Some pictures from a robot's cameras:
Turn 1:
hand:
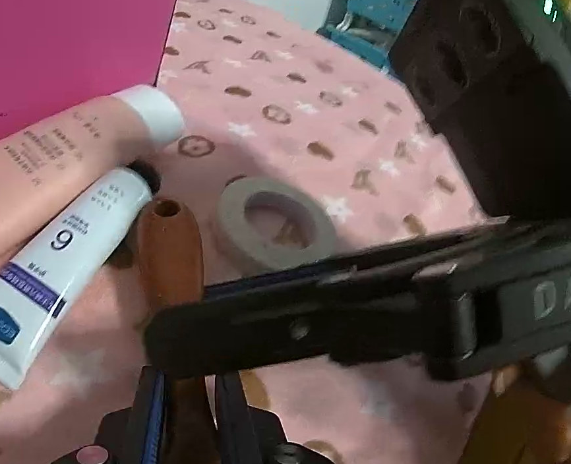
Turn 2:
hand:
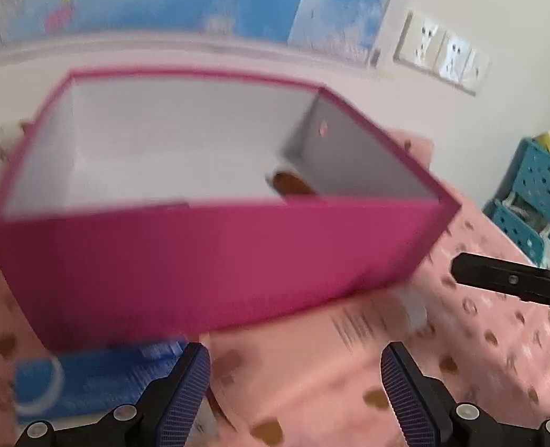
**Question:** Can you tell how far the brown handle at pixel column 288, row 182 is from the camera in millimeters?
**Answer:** 343

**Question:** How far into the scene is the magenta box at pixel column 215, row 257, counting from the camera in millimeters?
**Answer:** 157

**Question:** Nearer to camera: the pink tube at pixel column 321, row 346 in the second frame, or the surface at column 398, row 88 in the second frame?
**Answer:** pink tube at pixel column 321, row 346 in the second frame

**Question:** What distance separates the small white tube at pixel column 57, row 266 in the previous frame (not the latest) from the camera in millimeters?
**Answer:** 123

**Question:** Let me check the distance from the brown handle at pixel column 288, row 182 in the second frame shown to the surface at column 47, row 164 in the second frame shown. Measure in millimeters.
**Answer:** 236

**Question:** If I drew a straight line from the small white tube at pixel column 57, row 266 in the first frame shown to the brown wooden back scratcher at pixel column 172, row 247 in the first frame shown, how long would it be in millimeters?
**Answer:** 42

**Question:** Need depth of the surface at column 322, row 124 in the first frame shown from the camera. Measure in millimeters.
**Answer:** 293

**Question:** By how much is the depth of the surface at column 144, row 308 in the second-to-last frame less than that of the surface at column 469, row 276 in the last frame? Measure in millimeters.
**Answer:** 23

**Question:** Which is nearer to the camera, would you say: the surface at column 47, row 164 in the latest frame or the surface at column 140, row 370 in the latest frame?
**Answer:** surface at column 140, row 370 in the latest frame

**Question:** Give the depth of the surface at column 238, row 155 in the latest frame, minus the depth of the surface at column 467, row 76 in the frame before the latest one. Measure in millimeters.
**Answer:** 283

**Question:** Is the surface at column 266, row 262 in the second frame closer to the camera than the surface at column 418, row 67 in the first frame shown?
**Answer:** no

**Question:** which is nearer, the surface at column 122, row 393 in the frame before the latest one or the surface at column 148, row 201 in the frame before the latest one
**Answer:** surface at column 122, row 393 in the frame before the latest one

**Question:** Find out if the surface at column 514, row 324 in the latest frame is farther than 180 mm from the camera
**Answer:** yes

